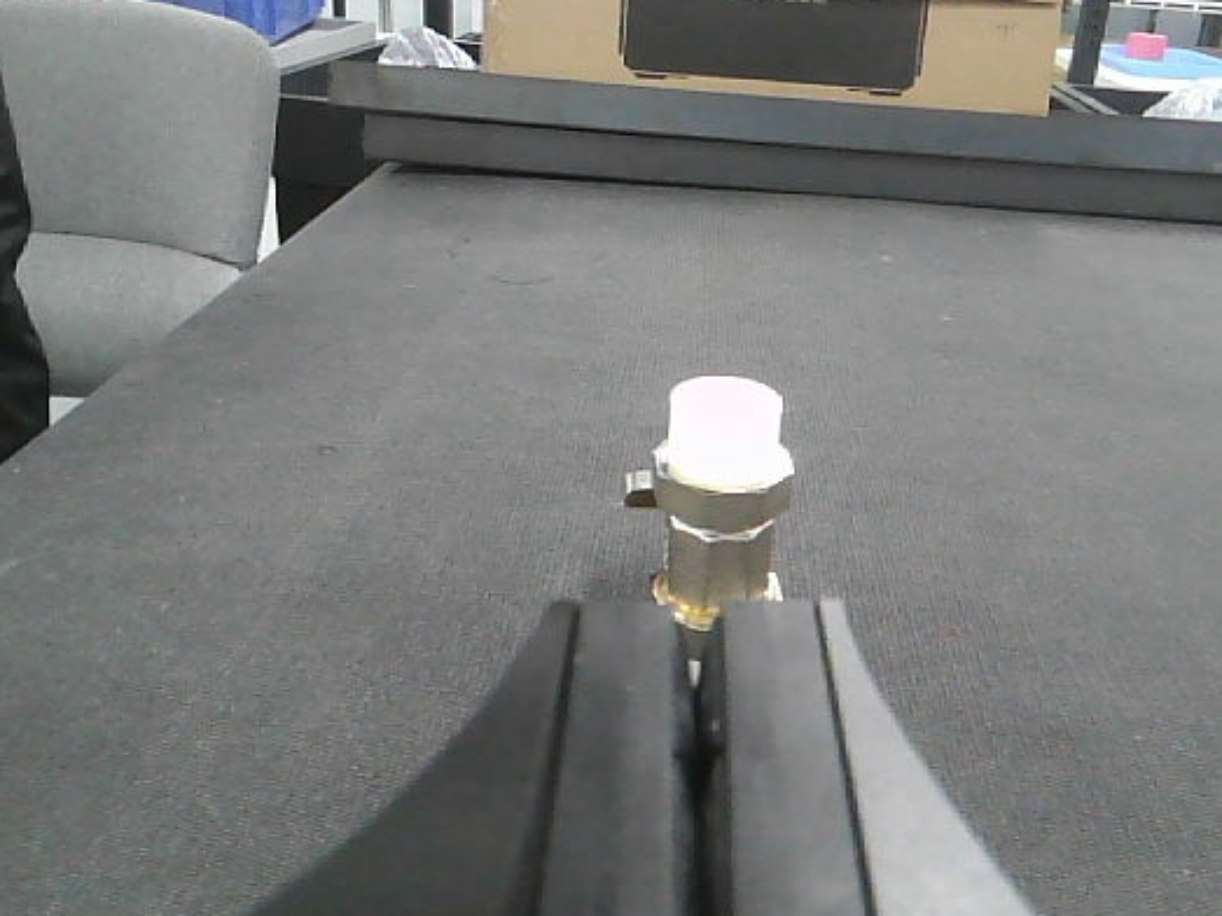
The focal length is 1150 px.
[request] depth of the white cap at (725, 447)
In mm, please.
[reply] It's about 306 millimeters away.
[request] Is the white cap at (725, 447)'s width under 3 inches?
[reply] Yes.
